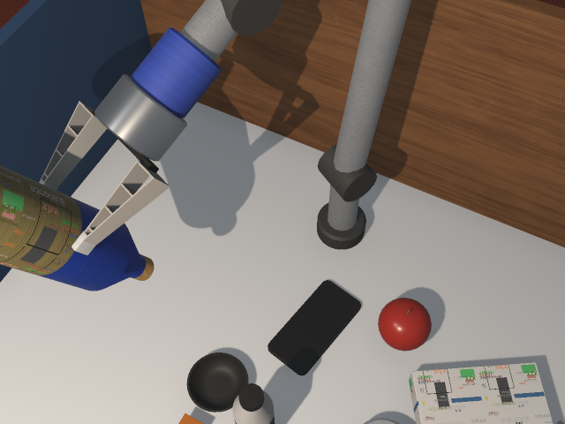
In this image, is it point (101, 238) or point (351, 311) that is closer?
point (101, 238)

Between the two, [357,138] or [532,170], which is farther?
[532,170]

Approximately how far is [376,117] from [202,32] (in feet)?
0.95

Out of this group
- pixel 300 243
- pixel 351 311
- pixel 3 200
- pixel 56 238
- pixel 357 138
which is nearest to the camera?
pixel 3 200

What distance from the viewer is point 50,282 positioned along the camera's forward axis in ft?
3.59

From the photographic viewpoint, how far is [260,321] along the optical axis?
1.05m

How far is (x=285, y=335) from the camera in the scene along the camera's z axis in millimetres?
1032

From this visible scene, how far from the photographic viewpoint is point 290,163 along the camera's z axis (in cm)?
121.3

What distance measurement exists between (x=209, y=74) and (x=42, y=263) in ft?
0.82

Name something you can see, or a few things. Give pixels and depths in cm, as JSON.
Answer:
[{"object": "phone", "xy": [313, 327], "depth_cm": 103.8}]

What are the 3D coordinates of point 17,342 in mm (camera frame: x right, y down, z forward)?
(-393, 193, 1039)

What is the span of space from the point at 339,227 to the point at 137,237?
327mm

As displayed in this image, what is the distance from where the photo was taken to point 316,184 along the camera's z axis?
1189 mm

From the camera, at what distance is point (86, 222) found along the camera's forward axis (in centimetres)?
72.0

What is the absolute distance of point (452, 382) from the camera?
0.96 meters

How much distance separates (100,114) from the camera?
2.268ft

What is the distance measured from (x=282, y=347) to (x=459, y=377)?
252 mm

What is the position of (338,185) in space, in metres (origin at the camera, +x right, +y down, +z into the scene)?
(0.078, -0.038, 0.981)
